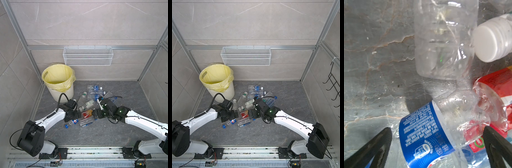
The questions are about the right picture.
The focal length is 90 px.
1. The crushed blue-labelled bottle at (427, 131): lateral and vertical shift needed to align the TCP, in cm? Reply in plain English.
Lining the jaws up with the crushed blue-labelled bottle at (427, 131) requires a translation of 0.9 centimeters to the left and 1.2 centimeters up.
